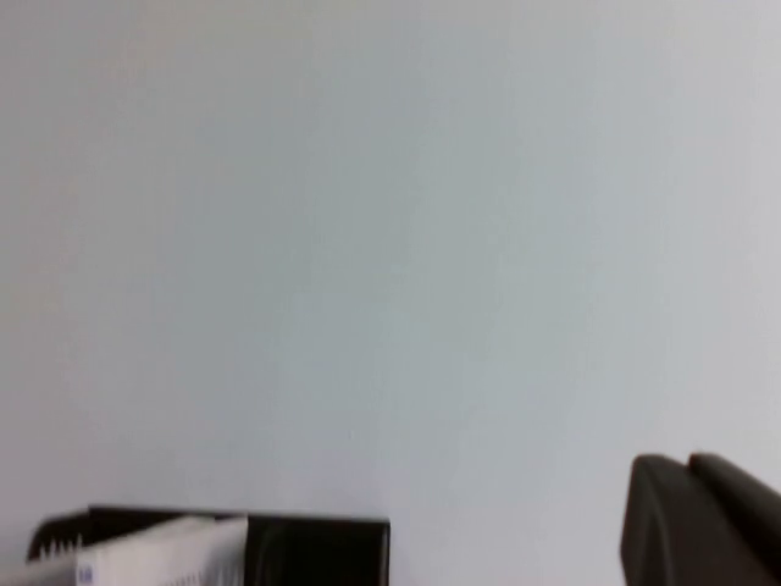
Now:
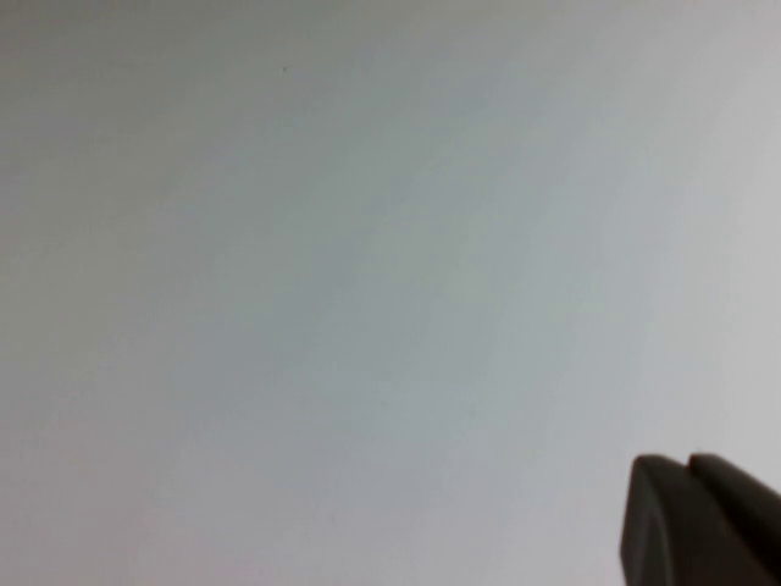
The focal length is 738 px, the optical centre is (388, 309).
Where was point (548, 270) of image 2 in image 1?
out of view
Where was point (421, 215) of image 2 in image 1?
out of view
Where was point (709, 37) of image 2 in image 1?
out of view
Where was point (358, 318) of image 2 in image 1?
out of view
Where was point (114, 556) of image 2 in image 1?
out of view
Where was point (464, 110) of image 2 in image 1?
out of view
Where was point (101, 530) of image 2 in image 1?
out of view
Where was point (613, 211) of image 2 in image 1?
out of view
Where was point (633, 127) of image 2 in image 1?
out of view
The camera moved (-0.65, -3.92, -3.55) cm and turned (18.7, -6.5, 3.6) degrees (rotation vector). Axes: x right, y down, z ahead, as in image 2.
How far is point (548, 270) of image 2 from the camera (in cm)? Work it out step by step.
Match in image 1: out of view, so can't triangulate
Estimated depth ≈ 45.4 cm
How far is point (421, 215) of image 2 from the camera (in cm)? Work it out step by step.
Match in image 1: out of view, so can't triangulate
Estimated depth ≈ 45.5 cm
